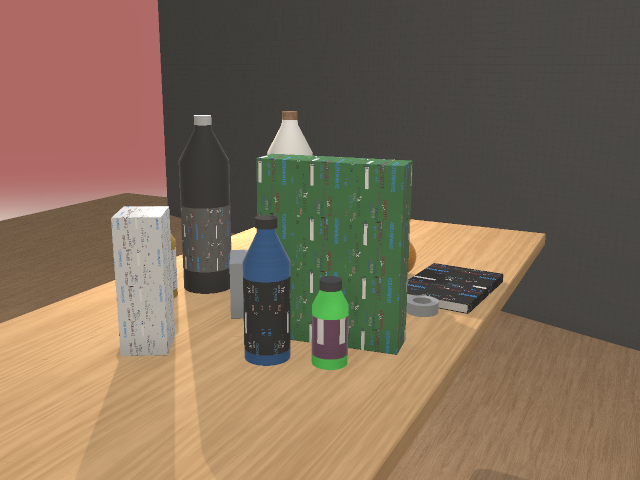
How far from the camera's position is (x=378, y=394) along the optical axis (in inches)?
32.68

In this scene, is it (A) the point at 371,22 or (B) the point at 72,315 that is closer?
(B) the point at 72,315

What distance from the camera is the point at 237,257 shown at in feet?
3.568

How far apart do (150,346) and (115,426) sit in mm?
192

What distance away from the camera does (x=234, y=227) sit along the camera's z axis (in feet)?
17.754

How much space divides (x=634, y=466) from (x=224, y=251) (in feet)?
5.851

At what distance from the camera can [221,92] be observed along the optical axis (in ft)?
17.196

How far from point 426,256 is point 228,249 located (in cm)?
46.5

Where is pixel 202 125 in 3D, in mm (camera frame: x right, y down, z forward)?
(-202, -197, 1154)

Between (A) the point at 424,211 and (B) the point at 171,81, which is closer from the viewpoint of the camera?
(A) the point at 424,211

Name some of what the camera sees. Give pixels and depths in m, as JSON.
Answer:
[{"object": "box", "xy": [343, 239], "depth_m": 0.931}]

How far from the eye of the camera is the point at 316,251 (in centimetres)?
94.9

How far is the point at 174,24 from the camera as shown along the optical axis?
555.4cm

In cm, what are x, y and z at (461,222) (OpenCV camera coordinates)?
(80.4, -9.9, 381.2)

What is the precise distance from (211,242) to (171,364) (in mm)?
314

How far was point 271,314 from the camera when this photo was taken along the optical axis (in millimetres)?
891

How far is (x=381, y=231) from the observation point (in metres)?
0.911
